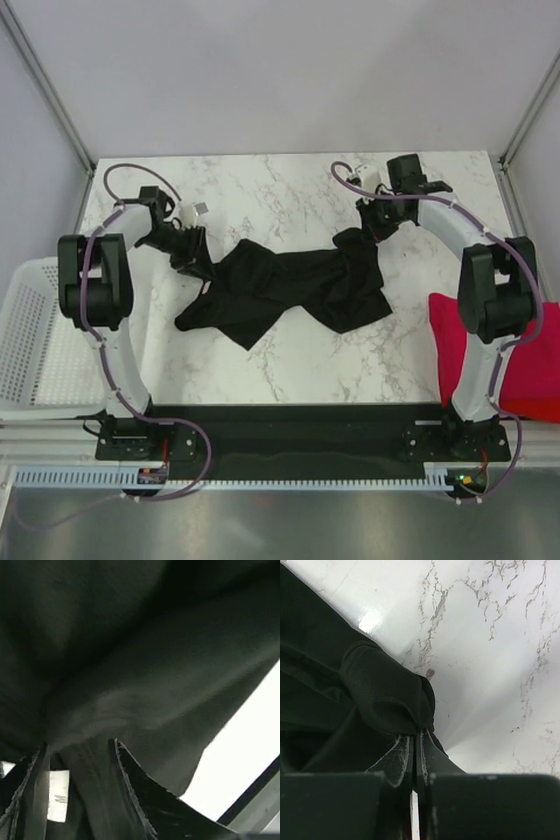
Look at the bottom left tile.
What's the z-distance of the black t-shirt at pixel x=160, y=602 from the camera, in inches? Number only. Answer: 5
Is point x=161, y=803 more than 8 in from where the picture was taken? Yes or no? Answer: no
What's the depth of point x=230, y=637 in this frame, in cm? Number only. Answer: 13
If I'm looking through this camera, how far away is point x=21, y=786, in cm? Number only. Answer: 10
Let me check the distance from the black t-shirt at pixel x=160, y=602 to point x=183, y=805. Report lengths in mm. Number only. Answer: 71
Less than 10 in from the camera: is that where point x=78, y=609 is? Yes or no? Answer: yes
